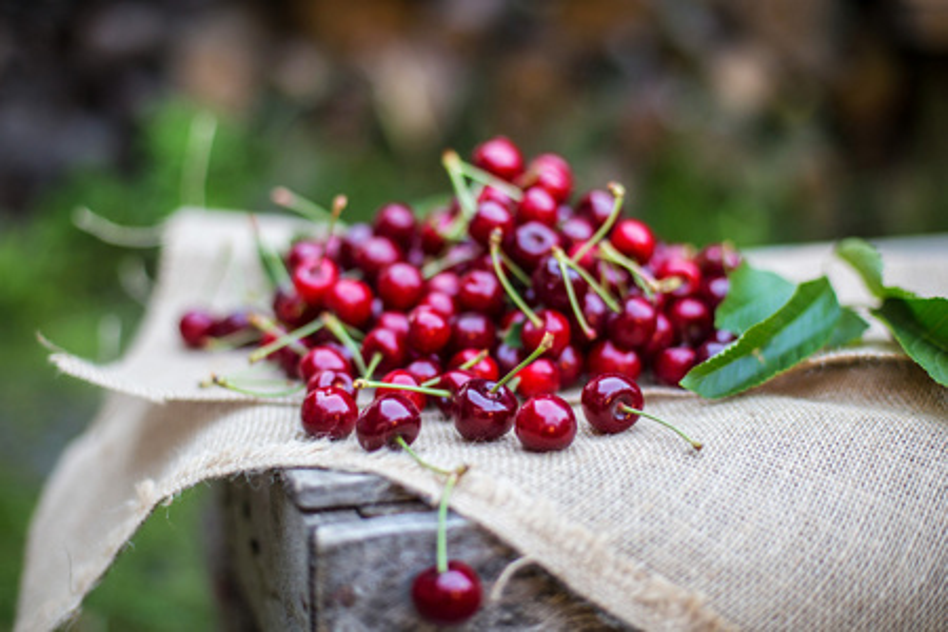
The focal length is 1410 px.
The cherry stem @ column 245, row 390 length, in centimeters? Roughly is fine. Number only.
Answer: 4
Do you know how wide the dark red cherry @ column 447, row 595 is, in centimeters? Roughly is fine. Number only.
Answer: 2
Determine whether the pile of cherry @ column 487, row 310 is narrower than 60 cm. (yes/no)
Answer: yes
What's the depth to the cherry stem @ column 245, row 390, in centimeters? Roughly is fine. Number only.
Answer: 58
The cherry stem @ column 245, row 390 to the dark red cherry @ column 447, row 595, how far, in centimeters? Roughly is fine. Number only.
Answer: 15
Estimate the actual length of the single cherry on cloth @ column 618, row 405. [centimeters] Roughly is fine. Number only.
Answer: 5
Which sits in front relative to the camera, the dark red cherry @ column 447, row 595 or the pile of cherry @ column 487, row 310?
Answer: dark red cherry
